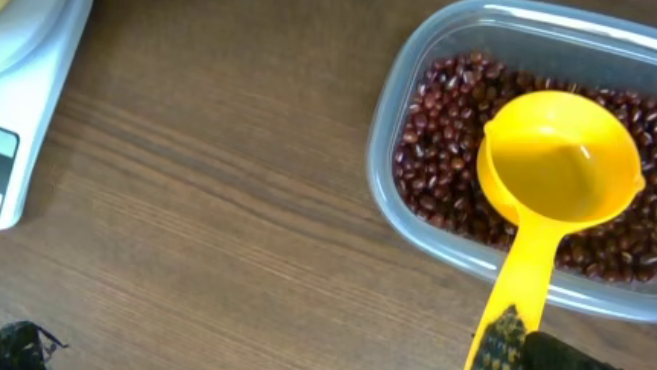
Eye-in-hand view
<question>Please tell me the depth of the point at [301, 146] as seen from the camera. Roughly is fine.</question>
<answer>approx. 0.30 m</answer>
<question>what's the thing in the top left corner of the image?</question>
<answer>looks like a digital kitchen scale</answer>
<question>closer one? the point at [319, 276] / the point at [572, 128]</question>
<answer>the point at [572, 128]</answer>
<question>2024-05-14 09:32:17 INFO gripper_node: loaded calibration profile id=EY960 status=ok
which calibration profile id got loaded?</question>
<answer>The loaded calibration profile id is EY960.</answer>
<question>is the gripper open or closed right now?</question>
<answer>open, fingers wide apart</answer>
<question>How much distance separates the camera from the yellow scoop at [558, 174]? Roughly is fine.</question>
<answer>approx. 0.24 m</answer>
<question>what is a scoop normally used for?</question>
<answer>It's used for picking up and transferring loose stuff like beans or grains.</answer>
